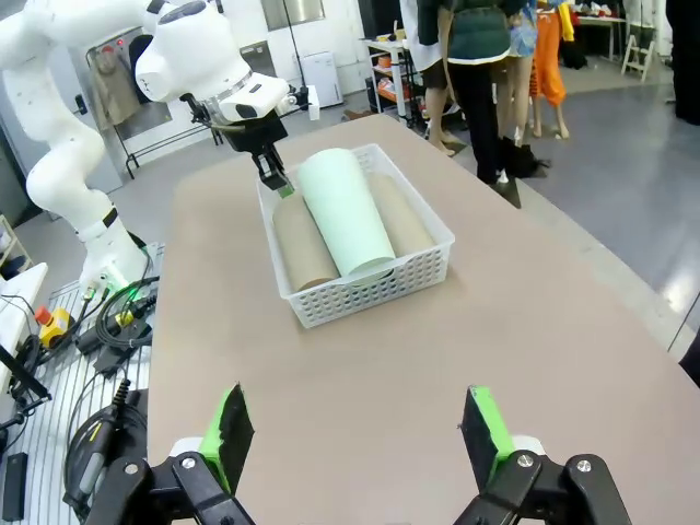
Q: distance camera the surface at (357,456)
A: Looks like 35.6 centimeters.
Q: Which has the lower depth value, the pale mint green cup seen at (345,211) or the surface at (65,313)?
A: the pale mint green cup seen at (345,211)
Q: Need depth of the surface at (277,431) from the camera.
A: It's about 39.1 centimeters away.
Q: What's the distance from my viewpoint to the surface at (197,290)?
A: Roughly 59.0 centimeters.
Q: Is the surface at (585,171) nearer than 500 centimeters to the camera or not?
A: yep
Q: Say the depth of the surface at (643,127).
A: It's roughly 256.9 centimeters from the lens.
